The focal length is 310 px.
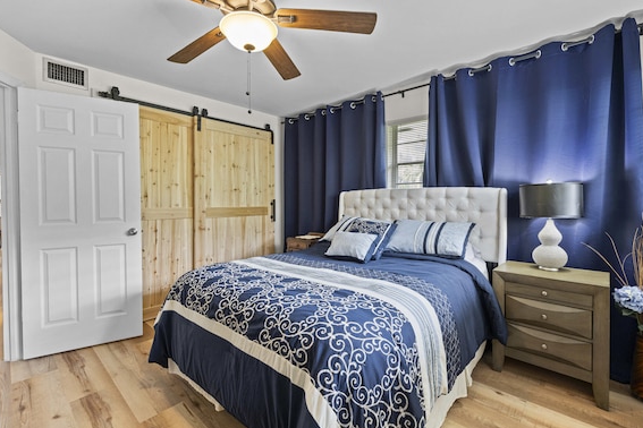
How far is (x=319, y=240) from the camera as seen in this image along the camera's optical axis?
3.54m

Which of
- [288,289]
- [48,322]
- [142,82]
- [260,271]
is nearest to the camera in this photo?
[288,289]

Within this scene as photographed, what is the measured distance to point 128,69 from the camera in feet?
9.39

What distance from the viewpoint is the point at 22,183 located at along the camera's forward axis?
7.73 feet

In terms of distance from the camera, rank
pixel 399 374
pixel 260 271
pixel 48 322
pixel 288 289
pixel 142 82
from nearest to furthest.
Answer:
pixel 399 374
pixel 288 289
pixel 260 271
pixel 48 322
pixel 142 82

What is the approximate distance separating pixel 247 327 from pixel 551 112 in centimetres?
262

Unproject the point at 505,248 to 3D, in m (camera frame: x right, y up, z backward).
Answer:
(1.49, -0.28, -2.53)

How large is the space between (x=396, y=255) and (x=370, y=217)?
0.82m

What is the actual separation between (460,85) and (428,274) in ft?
6.06

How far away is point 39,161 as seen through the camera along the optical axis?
2.42 metres

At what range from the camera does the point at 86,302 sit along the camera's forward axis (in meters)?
2.63

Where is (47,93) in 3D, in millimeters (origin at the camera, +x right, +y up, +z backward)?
(-2186, 964, -2422)

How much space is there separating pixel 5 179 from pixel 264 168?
8.40ft

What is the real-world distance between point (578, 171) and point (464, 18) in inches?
54.1

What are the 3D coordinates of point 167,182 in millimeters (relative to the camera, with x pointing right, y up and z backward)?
(-1678, 343, -3343)

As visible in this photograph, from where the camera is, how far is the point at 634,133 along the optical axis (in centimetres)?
202

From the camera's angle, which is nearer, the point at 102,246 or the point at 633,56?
the point at 633,56

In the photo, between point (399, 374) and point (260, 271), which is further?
point (260, 271)

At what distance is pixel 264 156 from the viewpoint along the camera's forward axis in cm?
427

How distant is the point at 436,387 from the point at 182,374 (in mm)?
1480

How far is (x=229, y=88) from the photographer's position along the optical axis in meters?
3.34

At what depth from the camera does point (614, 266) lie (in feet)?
7.08

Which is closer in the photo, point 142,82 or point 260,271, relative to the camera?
point 260,271
